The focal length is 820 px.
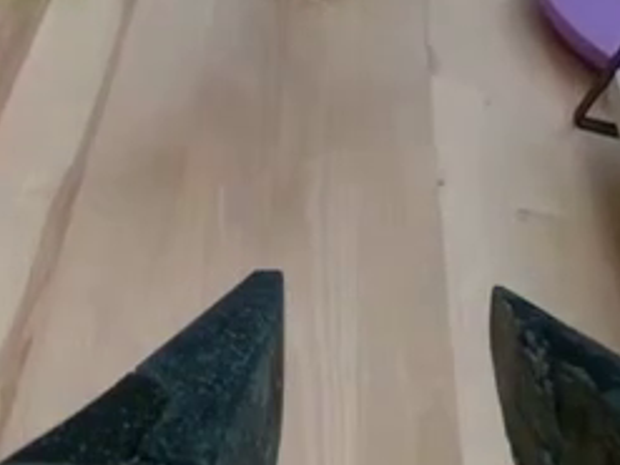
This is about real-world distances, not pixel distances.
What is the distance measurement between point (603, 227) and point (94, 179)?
0.929ft

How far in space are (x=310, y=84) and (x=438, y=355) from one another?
0.18 metres

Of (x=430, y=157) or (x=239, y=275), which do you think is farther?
(x=430, y=157)

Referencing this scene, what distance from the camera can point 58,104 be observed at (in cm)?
41.1

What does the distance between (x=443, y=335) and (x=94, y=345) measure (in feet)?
0.53

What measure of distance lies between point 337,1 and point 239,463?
1.601 feet

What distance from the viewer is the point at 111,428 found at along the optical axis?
0.217ft

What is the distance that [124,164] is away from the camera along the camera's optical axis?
400mm

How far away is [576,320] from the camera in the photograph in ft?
1.38

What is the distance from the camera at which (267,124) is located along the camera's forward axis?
1.455ft

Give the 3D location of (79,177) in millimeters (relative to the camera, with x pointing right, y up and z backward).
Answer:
(-111, 27, -388)

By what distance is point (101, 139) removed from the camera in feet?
1.33

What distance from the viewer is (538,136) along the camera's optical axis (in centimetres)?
50.1

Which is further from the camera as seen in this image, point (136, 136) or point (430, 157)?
point (430, 157)

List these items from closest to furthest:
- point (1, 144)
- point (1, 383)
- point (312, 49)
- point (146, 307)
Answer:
point (1, 383) < point (146, 307) < point (1, 144) < point (312, 49)

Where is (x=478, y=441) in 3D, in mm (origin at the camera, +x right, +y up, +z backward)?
(73, -90, -364)

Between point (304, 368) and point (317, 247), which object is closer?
point (304, 368)

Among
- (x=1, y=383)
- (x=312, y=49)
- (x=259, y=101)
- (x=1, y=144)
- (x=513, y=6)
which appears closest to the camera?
(x=1, y=383)

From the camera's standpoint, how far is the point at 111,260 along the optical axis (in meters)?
0.37

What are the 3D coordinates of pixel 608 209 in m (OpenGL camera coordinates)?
(0.174, 0.014, -0.478)

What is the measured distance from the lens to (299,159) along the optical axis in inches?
17.10

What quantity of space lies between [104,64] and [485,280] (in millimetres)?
234
